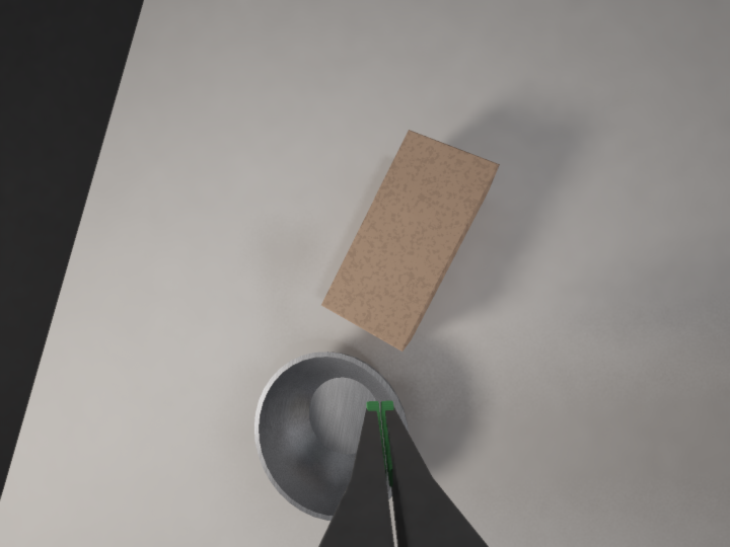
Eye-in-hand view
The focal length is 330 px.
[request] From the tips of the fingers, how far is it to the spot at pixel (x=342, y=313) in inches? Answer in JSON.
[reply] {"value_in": 2.4}
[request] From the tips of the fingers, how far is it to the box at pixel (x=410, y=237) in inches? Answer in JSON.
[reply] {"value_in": 3.5}
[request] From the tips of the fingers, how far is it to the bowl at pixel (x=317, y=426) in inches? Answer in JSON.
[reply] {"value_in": 4.4}
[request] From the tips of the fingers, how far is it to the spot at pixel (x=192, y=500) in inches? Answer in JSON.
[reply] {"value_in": 8.8}
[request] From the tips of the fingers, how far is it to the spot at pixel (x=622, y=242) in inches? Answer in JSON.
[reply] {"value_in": 7.0}
